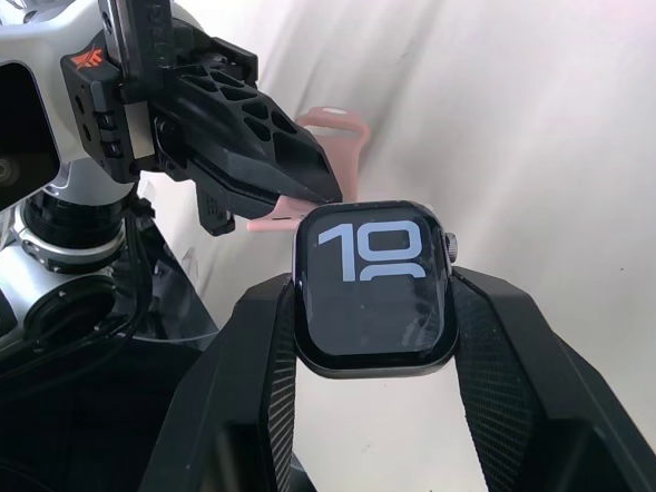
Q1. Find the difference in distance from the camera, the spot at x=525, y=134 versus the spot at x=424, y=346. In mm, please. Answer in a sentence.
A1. The distance from the camera to the spot at x=525, y=134 exceeds that to the spot at x=424, y=346 by 89 millimeters.

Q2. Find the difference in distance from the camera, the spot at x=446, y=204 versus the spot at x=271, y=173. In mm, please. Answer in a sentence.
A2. The distance from the camera to the spot at x=446, y=204 exceeds that to the spot at x=271, y=173 by 79 millimeters.

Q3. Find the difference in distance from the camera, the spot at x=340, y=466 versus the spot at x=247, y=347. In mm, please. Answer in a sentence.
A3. The distance from the camera to the spot at x=340, y=466 exceeds that to the spot at x=247, y=347 by 148 millimeters.

